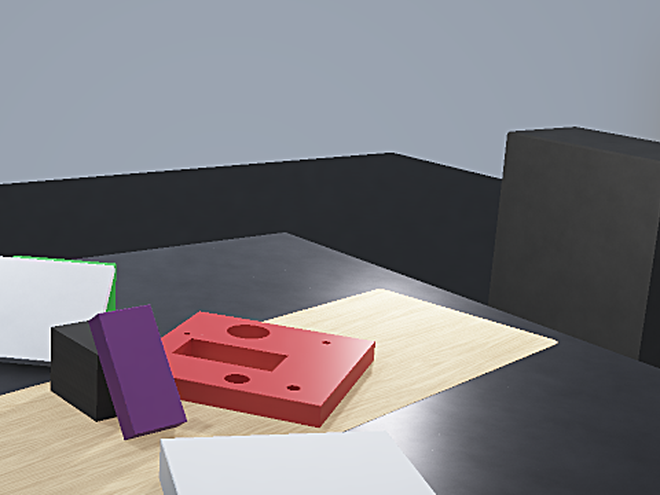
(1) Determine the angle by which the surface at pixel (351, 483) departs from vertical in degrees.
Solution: 90
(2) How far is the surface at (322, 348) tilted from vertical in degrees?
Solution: 89
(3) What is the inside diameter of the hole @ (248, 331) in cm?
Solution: 4
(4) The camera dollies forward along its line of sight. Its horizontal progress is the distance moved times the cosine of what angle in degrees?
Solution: 14
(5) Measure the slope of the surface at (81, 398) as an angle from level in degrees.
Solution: 90
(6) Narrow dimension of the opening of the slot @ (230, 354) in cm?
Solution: 5
